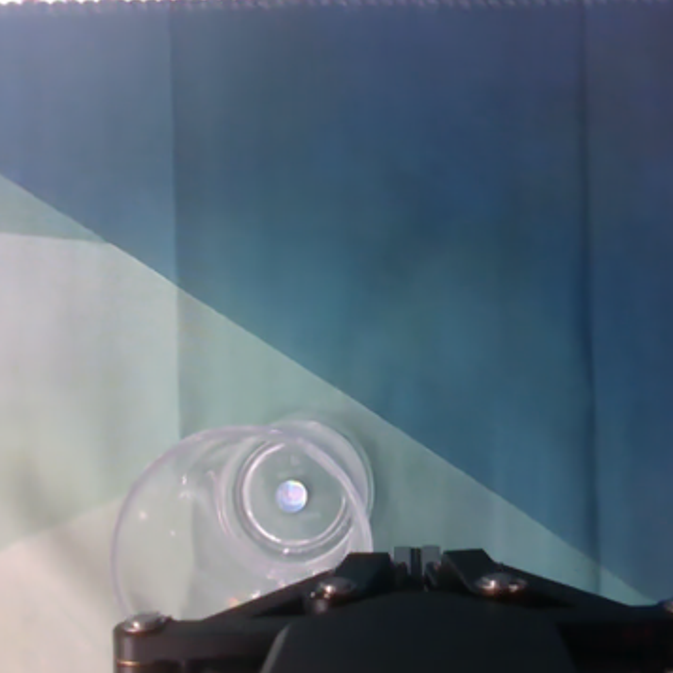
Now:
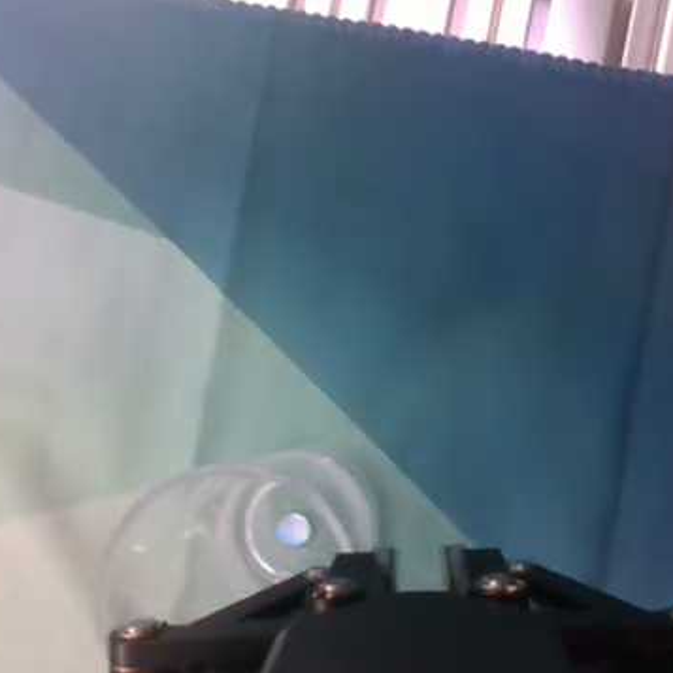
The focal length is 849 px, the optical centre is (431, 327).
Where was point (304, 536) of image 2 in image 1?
[302, 500]
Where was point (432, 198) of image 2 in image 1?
[359, 153]
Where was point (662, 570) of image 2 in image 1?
[647, 461]
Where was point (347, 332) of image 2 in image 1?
[303, 298]
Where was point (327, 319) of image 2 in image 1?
[281, 289]
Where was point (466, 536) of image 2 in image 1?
[456, 468]
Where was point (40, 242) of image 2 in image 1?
out of view
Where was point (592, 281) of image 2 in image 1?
[527, 202]
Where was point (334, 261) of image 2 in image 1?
[277, 232]
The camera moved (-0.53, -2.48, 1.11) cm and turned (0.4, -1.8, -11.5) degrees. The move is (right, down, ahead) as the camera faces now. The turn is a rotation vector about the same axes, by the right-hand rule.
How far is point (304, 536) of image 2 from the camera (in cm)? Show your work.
Match in image 1: (302, 500)
Lens distortion: small
Without the rotation = (302, 500) rotated by (-0.4, 1.8, 11.5) degrees = (297, 479)
Disparity in y = 479 - 536 = -57 px
Pixels from centre = 479 - 327 = 152 px
Depth = (focal length × move down - pixels from centre × move ahead) / disparity = (849 × (-2.48) - 152 × 1.11) / (-57) = (-2105.52 - 168.72) / (-57) = -2274.24 / (-57) = 39.9 cm
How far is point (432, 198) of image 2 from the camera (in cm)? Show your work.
Match in image 1: (359, 153)
Lens distortion: small
Without the rotation = (359, 153) rotated by (-0.4, 1.8, 11.5) degrees = (421, 151)
Disparity in y = 151 - 198 = -47 px
Pixels from centre = 151 - 327 = -176 px
Depth = (focal length × move down - pixels from centre × move ahead) / disparity = (849 × (-2.48) - (-176) × 1.11) / (-47) = (-2105.52 - (-195.36)) / (-47) = -1910.16 / (-47) = 40.6 cm
